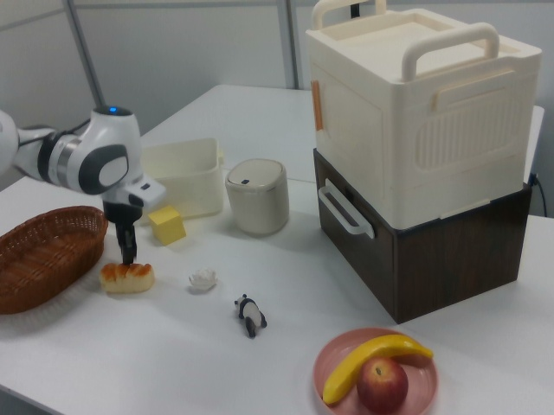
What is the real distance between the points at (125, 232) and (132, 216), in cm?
3.8
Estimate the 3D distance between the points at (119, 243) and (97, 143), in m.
0.27
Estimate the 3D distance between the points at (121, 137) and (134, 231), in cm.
22.8
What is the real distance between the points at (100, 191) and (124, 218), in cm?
13.2
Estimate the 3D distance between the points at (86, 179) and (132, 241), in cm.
24.9
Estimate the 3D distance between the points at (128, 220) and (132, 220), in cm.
0.7
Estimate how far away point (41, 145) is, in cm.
90.4
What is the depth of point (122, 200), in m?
1.01
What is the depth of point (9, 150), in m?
0.70
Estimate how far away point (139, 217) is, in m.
1.07
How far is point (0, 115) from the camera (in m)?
0.70
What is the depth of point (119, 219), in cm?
104.1
